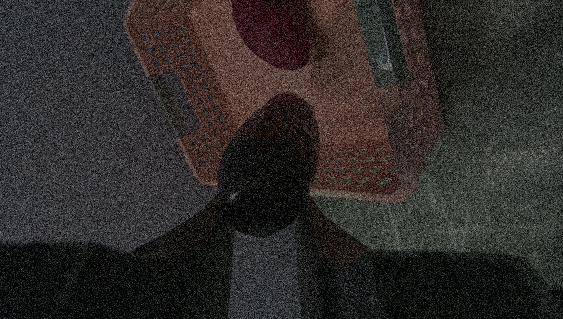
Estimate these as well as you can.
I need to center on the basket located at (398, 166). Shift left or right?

That's right.

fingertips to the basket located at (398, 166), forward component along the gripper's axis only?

1.3 centimetres forward.

